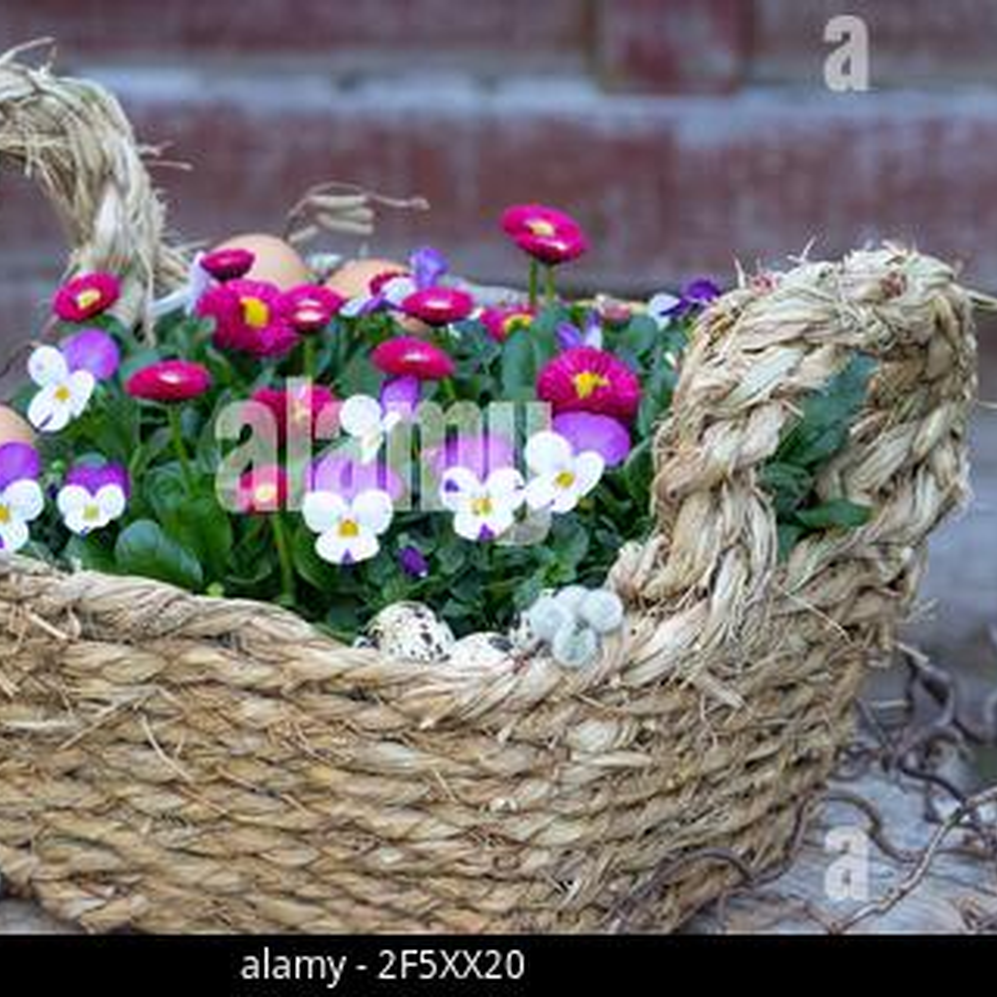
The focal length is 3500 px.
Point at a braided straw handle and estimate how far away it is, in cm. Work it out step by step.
Location: (746, 425)
Edge pixels: (640, 683), (933, 260)
Size in the image = sqrt((933 - 640)^2 + (683 - 260)^2) = 515 px
Real size ≈ 16.1 cm
Distance from the camera = focal length * real size / size in the image = 3500 * 16.1 / 515 = 109.4 cm
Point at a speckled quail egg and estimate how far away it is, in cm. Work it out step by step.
Location: (409, 634)
Edge pixels: (369, 624), (453, 643)
Size in the image = sqrt((453 - 369)^2 + (643 - 624)^2) = 86 px
Real size ≈ 2.7 cm
Distance from the camera = focal length * real size / size in the image = 3500 * 2.7 / 86 = 109.9 cm
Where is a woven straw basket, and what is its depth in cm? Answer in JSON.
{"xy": [372, 739], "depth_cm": 110.1}
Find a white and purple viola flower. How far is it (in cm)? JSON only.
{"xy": [4, 493], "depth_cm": 117.4}
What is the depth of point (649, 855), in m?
1.157
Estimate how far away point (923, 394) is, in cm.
116.4
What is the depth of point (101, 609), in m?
1.106
